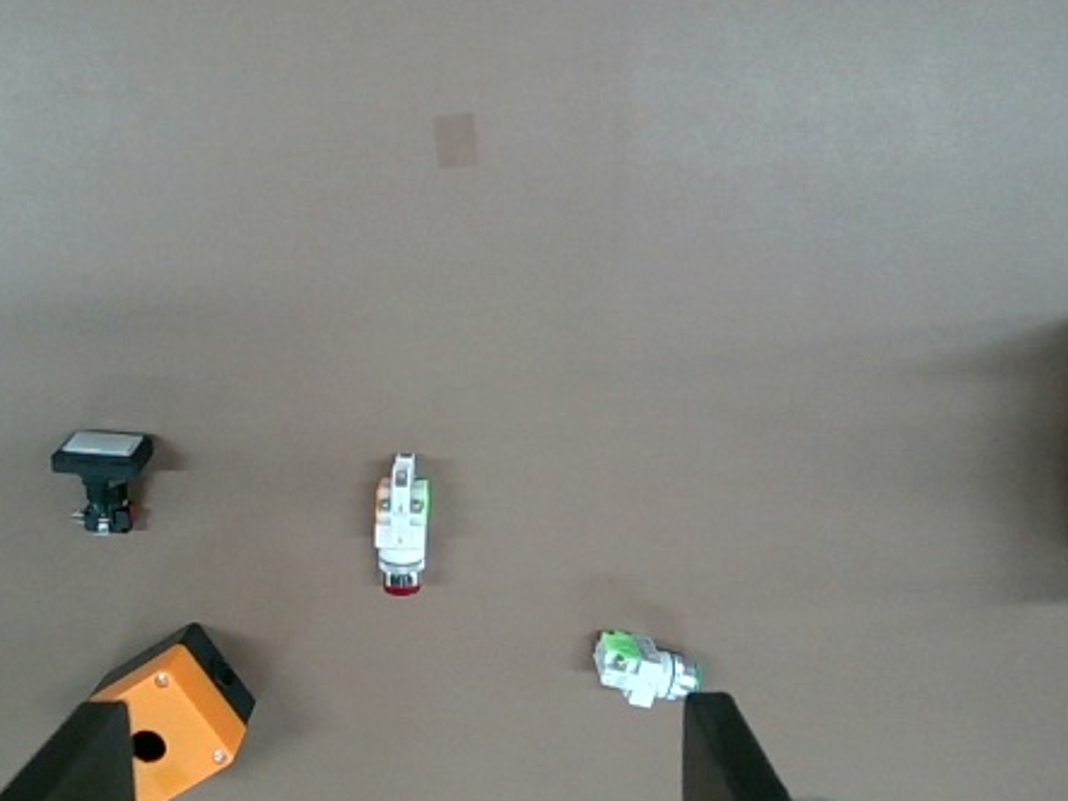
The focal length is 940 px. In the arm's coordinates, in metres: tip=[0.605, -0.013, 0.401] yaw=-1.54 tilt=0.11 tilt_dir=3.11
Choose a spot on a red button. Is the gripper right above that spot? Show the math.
Red button: at (401, 527)
Spot straight below the gripper: (459, 336)
Offset right in the picture: about -0.036 m
Offset up in the picture: about -0.106 m
Picture right, in the arm's axes = (cos(yaw), sin(yaw)) = (cos(-1.54), sin(-1.54)) = (0.031, -1.000)
Picture up, in the arm's axes = (-sin(yaw), cos(yaw)) = (1.000, 0.031)
Move = offset right * picture right + offset up * picture up = -0.036 * (0.031, -1.000) + (-0.106) * (1.000, 0.031) = (-0.107, 0.033) m
New position = tip + move = (0.605, -0.013) + (-0.107, 0.033) = (0.498, 0.020) m
Distance to move = sqrt((-0.107)^2 + 0.033^2) = 0.112 m
Lined up (within 0.02 m)? 0.112 >= 0.02, so no
